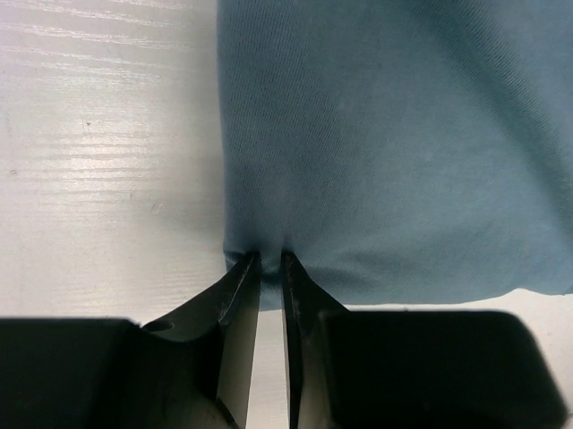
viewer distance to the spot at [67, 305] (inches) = 6
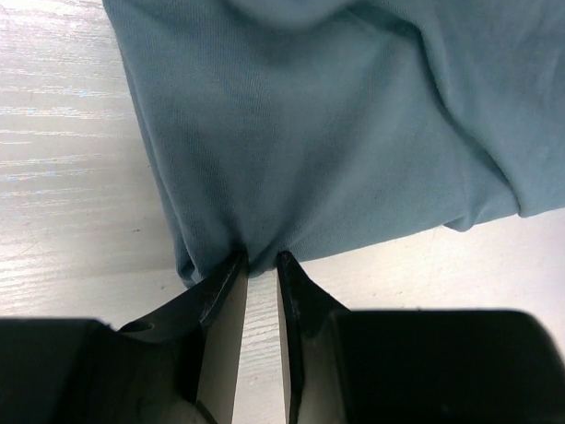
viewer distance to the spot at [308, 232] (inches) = 6
